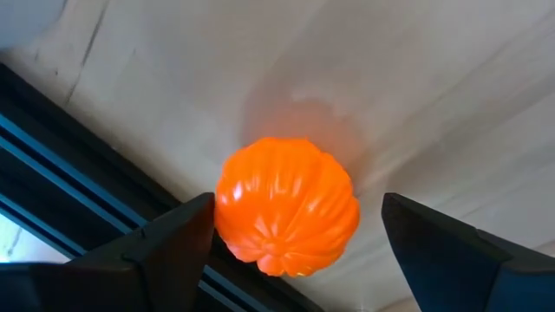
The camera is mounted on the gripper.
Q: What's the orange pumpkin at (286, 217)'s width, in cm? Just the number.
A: 4.4
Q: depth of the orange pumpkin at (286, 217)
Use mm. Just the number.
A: 79
